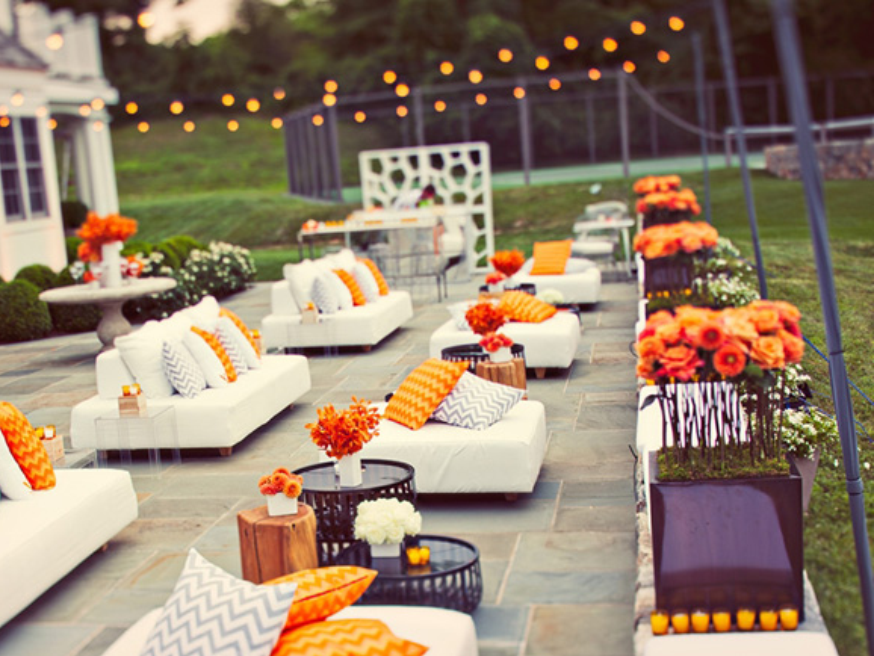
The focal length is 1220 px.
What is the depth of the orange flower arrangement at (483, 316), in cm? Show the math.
Endpoints: (465, 318), (506, 318)
Physical span ≈ 32.4 cm
Span in the image = 506 - 465 = 41 px
Distance = focal length * physical span / span in the image = 1220 * 32.4 / 41 = 964.1 cm
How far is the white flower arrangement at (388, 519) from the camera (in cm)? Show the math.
Endpoints: (354, 522), (421, 521)
Physical span ≈ 30.8 cm
Span in the image = sqrt((421 - 354)^2 + (522 - 521)^2) = 67 px
Distance = focal length * physical span / span in the image = 1220 * 30.8 / 67 = 560.8 cm
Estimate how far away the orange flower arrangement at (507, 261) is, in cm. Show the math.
Endpoints: (489, 260), (525, 260)
Physical span ≈ 37.4 cm
Span in the image = 525 - 489 = 36 px
Distance = focal length * physical span / span in the image = 1220 * 37.4 / 36 = 1267.4 cm
